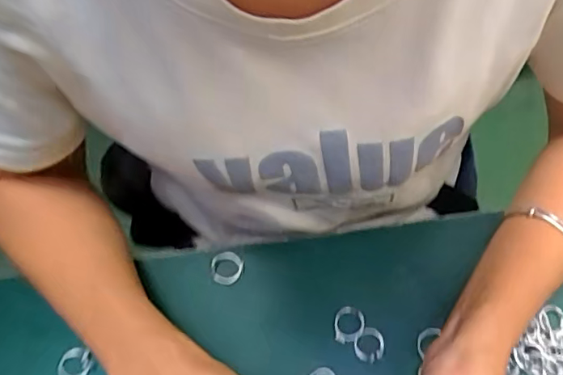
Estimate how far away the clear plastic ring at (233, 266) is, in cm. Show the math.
Endpoints: (227, 251), (227, 286)
True size ≈ 2.6 cm
Size in the image = 286 - 251 = 35 px
Focal length ≈ 510 px
Depth = focal length × true size / size in the image = 510 × 2.6 / 35 = 37.9 cm
